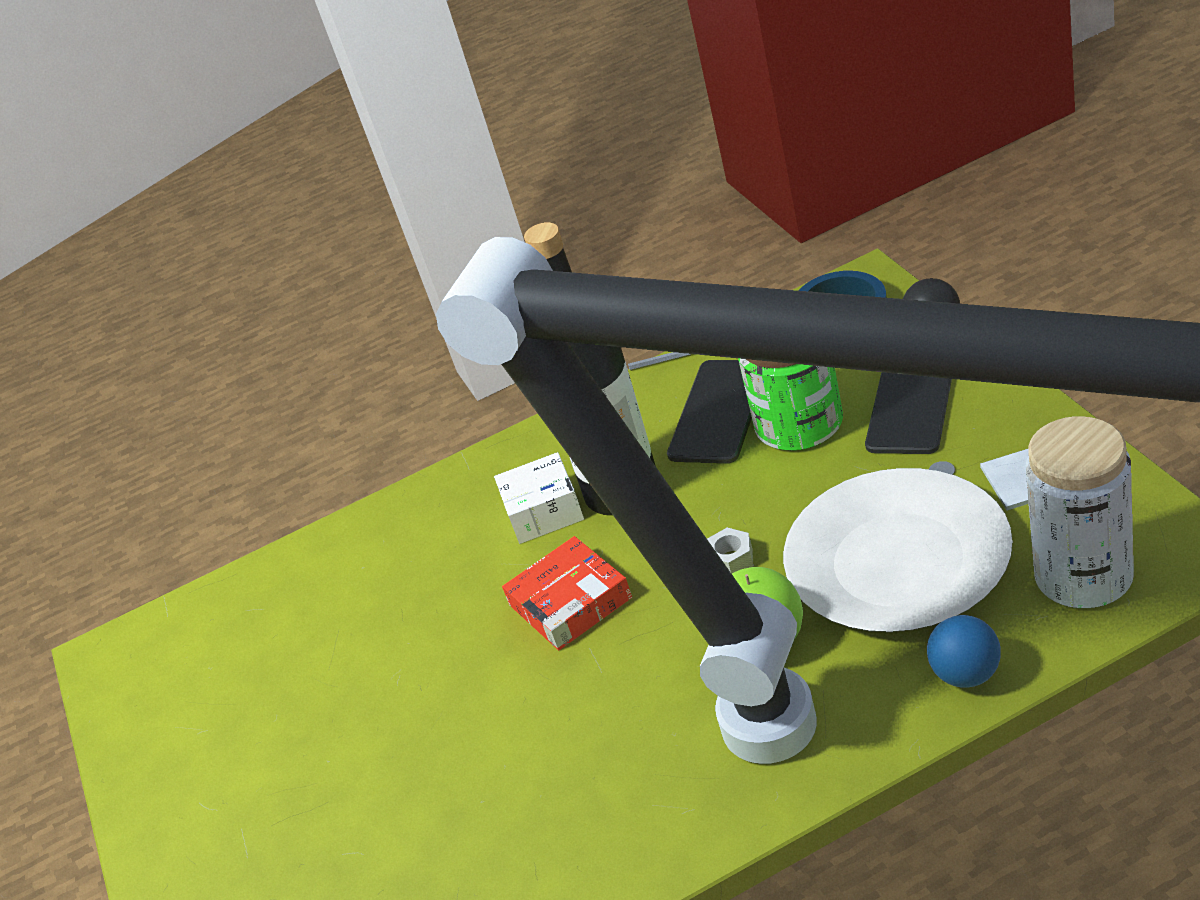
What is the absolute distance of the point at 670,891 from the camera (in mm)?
1157

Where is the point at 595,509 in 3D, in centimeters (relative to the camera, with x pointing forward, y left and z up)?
(148.7, 0.4, -5.7)

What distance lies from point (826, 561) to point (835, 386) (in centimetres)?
19.1

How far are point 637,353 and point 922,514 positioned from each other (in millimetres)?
1488

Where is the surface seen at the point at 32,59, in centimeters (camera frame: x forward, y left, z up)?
(350.4, 128.2, 88.2)

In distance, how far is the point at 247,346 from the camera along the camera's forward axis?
3163 millimetres

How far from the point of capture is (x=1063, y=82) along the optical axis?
3022 millimetres

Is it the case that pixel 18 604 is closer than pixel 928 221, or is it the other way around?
pixel 18 604

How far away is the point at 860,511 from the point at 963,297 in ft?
4.691

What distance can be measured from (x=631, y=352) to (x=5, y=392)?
4.498ft

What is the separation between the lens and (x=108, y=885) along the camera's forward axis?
129.0 centimetres

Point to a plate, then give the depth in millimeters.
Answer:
(897, 549), 1355 millimeters

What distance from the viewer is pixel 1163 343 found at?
87.3 cm

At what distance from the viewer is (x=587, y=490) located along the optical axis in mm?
1473

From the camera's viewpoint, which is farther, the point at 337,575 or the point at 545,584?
the point at 337,575

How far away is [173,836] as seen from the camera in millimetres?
1313

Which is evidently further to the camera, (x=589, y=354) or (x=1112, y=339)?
(x=589, y=354)

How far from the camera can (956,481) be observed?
4.519ft
